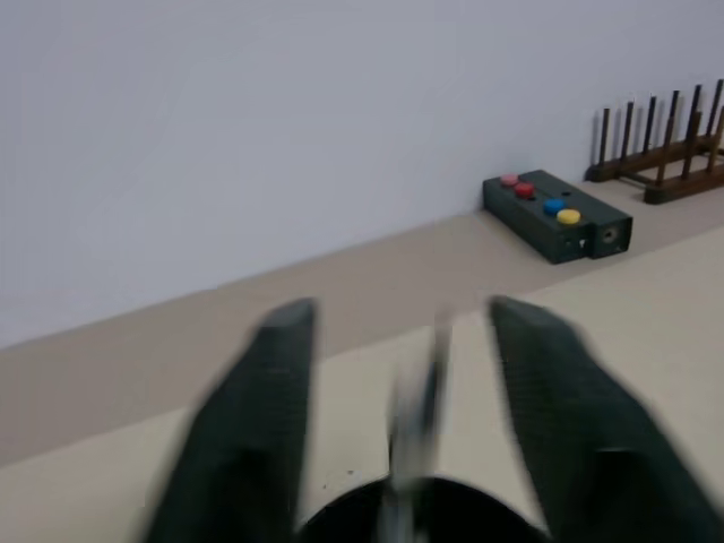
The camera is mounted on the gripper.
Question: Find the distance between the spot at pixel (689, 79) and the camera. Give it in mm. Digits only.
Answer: 603

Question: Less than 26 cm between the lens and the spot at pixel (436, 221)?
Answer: no

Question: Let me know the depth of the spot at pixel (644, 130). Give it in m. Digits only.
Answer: 0.614

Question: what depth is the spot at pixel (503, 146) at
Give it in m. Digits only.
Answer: 0.564

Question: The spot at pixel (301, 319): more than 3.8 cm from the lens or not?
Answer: yes

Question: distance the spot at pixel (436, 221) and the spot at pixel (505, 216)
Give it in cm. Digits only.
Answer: 8.7

